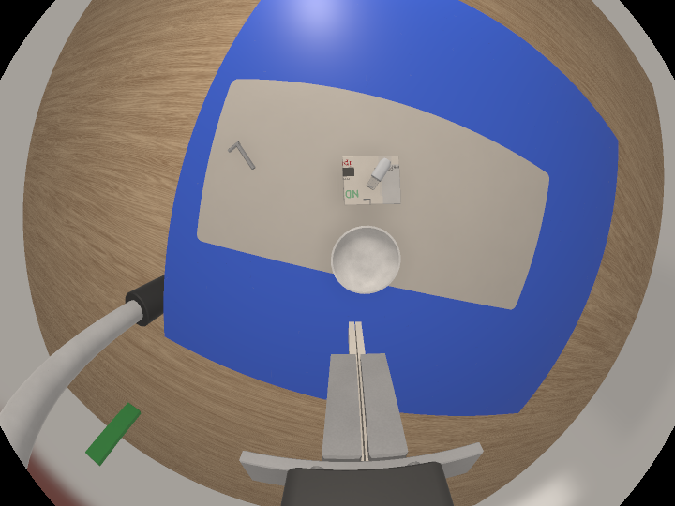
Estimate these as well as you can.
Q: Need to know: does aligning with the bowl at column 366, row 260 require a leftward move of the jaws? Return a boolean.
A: false
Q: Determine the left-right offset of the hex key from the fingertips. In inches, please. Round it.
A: left 7 inches
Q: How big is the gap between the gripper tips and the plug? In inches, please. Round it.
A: 8 inches
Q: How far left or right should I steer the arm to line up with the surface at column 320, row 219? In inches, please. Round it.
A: left 2 inches
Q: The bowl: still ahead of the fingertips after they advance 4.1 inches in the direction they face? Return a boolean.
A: true
